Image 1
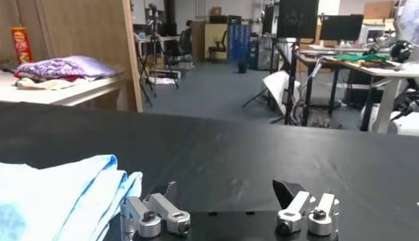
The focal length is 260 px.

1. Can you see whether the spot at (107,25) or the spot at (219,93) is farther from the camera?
The spot at (219,93)
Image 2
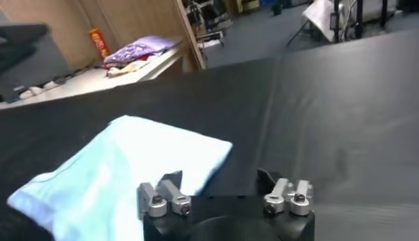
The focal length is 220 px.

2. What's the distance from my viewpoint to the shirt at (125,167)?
Approx. 29 cm
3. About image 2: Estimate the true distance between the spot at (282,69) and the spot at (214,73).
Approx. 20 cm
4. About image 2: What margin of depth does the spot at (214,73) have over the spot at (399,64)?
Approx. 25 cm
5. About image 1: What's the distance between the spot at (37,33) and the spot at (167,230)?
Approx. 171 cm
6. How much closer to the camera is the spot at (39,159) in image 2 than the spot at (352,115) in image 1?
258 cm
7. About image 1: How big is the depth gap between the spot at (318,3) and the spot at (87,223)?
Approx. 159 cm
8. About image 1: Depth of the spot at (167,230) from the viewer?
Approx. 15 cm
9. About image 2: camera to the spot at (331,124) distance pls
Approx. 29 cm
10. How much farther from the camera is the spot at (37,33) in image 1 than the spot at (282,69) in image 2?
96 cm
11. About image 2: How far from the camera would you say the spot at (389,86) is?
Approx. 33 cm
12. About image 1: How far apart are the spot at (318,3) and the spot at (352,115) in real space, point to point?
Approx. 172 cm
